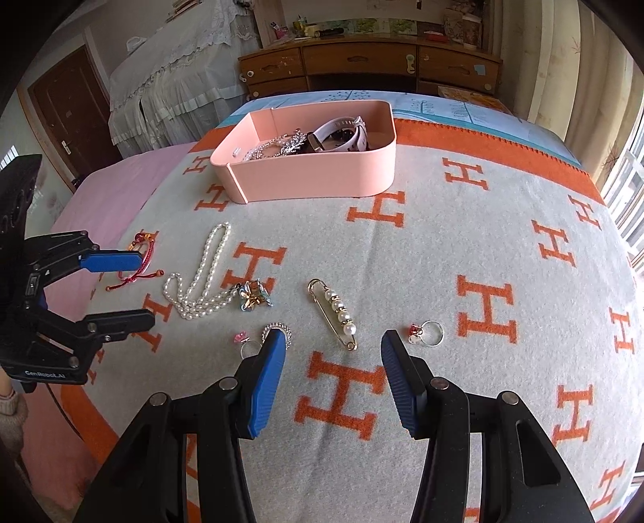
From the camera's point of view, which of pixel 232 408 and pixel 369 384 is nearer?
pixel 232 408

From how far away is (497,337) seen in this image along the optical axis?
0.132 m

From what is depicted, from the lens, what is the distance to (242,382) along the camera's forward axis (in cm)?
7.9

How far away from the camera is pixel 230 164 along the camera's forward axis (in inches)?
7.37

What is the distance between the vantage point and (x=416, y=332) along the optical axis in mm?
139

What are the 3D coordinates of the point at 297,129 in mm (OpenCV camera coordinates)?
(-45, -184, 267)

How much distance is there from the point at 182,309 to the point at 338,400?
0.463ft

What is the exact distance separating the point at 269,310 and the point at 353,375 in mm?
72

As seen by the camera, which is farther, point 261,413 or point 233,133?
point 233,133

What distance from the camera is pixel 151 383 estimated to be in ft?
0.476

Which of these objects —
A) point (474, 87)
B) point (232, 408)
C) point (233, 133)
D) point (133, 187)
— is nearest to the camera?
point (232, 408)

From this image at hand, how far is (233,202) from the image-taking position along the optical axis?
9.17 inches

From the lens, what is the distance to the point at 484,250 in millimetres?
166

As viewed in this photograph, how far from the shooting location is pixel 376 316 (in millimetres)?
153

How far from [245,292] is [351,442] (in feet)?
0.380

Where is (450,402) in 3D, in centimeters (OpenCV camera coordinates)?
(3.8, 4.1, 6.6)

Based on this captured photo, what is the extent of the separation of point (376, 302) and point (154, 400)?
0.443 ft
